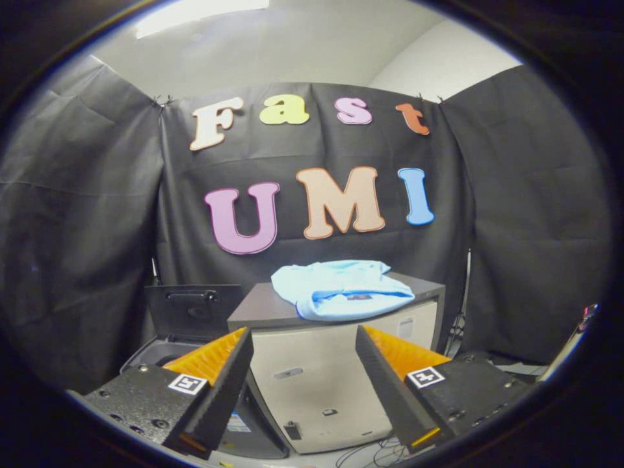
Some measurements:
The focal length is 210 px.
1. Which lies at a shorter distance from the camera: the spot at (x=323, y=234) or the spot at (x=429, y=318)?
the spot at (x=429, y=318)
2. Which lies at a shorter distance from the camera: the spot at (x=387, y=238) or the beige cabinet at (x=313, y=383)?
the beige cabinet at (x=313, y=383)
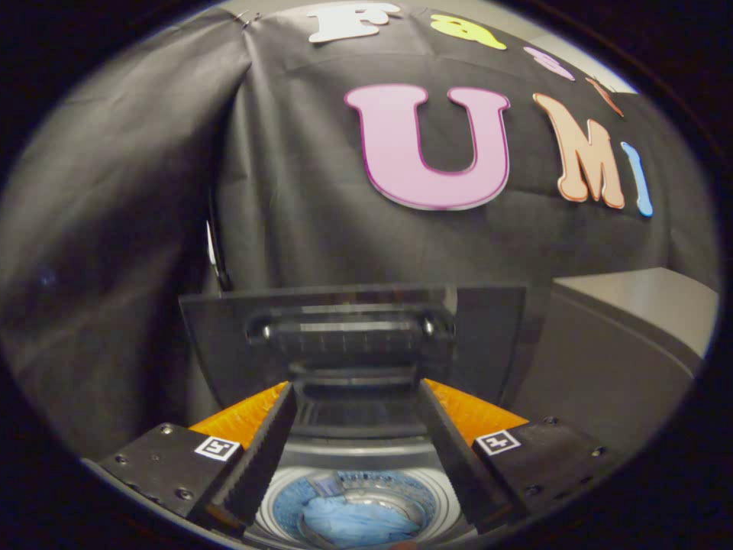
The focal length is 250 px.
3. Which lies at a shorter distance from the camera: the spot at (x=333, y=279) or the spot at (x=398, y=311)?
the spot at (x=398, y=311)
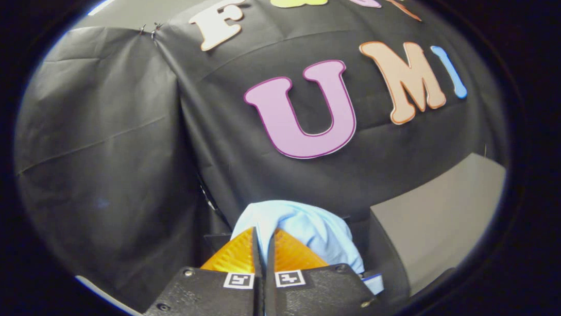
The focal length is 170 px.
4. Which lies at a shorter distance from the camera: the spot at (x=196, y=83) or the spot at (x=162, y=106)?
the spot at (x=162, y=106)
